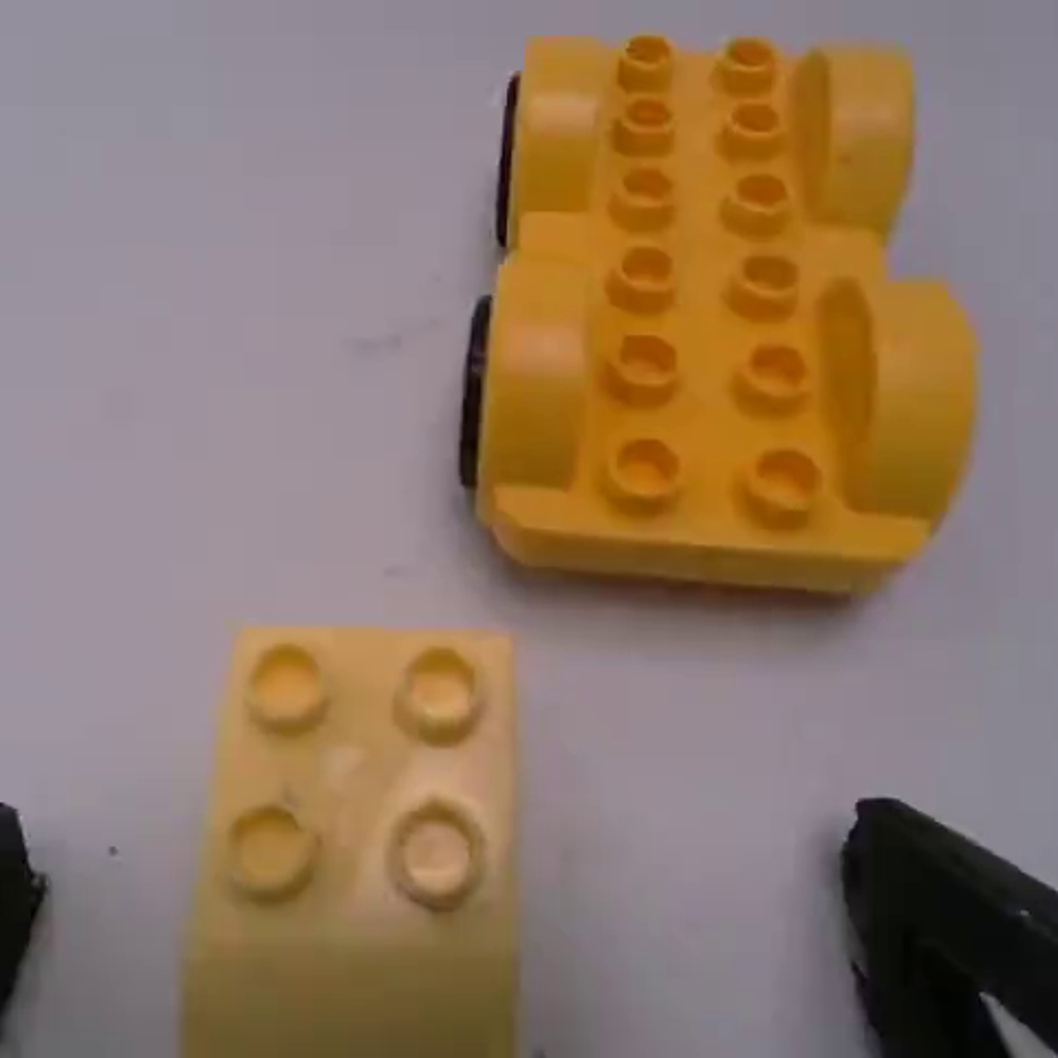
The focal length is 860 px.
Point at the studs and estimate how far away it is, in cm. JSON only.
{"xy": [439, 854], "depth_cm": 7.8}
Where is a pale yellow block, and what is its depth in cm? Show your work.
Location: (355, 979)
Edges: (206, 841), (516, 841)
Span in the image = 516 - 206 = 310 px
True span ≈ 2.8 cm
Distance from the camera = focal length · true span / span in the image = 860 · 2.8 / 310 = 7.8 cm
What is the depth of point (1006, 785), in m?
0.106
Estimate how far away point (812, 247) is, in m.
0.120
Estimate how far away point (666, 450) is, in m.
0.102
